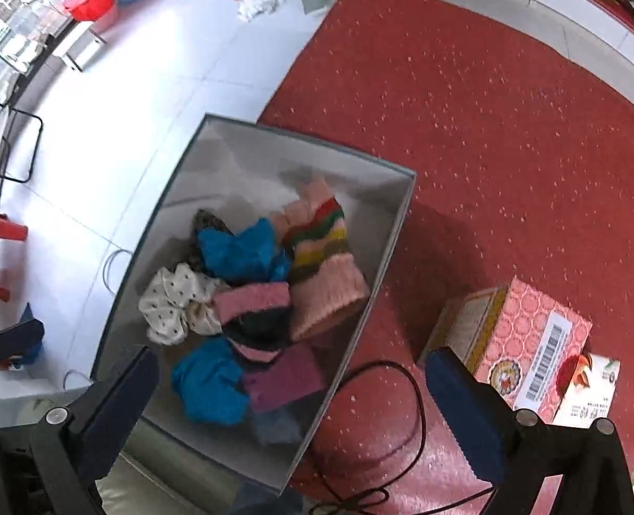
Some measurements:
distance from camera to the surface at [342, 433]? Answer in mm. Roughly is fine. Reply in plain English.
The surface at [342, 433] sits about 292 mm away.
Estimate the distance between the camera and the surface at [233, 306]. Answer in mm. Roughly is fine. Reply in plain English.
The camera is 240 mm from the surface at [233, 306].
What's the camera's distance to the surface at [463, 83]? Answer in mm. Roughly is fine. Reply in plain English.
Roughly 358 mm from the viewpoint.
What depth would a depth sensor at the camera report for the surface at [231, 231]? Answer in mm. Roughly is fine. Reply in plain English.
340 mm or so.
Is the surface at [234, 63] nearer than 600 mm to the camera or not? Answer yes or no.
no
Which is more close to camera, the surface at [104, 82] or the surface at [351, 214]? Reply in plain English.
The surface at [351, 214] sits closer.
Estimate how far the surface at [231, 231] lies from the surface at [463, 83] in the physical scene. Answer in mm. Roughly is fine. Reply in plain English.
I get 360 mm.
